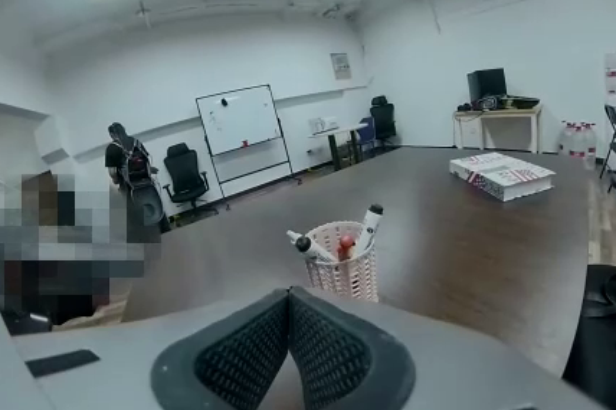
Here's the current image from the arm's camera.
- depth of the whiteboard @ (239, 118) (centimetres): 333
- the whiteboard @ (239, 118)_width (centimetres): 119
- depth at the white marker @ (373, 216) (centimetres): 22
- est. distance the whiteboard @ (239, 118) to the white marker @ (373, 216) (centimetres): 341
